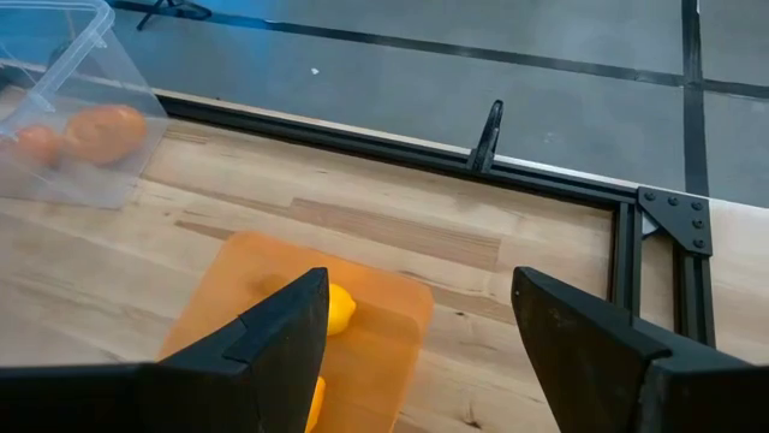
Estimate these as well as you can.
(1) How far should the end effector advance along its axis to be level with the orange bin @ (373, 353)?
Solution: Roughly 18.4 centimeters.
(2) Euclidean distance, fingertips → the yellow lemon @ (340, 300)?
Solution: Around 23.1 centimeters, I'd say.
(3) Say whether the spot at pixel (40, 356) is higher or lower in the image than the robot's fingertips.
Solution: In the image, the spot at pixel (40, 356) appears lower than the robot's fingertips.
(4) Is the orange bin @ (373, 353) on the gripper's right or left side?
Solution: Left, I think.
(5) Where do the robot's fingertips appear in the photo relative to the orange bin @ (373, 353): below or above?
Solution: In the photo, the robot's fingertips are above the orange bin @ (373, 353).
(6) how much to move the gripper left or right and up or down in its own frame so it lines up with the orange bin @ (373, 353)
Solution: It's 2.8 centimeters left and 17.7 centimeters down in the gripper's frame.
